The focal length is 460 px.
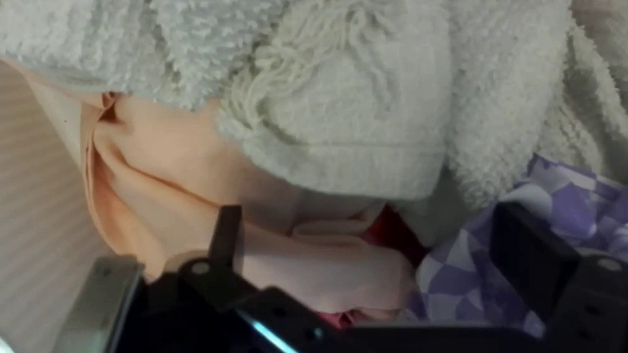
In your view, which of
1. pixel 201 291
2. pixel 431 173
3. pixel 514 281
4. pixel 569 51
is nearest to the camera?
pixel 201 291

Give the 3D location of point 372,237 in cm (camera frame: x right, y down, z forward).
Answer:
(2.1, 2.2, 16.8)

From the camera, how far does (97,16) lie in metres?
0.109

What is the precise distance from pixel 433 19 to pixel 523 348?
0.075m

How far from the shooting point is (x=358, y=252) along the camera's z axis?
16.0 cm

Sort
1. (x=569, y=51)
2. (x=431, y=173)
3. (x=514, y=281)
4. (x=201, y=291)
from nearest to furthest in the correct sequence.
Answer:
1. (x=201, y=291)
2. (x=431, y=173)
3. (x=514, y=281)
4. (x=569, y=51)

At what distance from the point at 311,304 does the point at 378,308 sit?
0.086 ft

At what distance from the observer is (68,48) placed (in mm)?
108

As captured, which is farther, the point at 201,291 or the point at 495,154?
the point at 495,154

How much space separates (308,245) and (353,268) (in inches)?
0.74

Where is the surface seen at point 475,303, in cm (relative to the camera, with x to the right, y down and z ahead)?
(5.4, 4.3, 15.9)

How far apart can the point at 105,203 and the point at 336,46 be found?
0.125 m

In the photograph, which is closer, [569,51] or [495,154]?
[495,154]

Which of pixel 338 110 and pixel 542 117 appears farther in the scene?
pixel 542 117

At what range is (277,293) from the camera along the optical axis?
0.315 ft

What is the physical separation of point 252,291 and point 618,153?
0.146m

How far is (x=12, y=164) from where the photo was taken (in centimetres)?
18.2

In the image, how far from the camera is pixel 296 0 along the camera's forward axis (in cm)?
11.1

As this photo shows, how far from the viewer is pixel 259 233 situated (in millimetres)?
152

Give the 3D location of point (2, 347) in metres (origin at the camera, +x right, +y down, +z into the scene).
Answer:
(-0.099, 0.055, 0.142)

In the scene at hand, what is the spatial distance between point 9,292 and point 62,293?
0.081 feet

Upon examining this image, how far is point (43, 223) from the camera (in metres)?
0.184

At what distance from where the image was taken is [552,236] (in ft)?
0.449
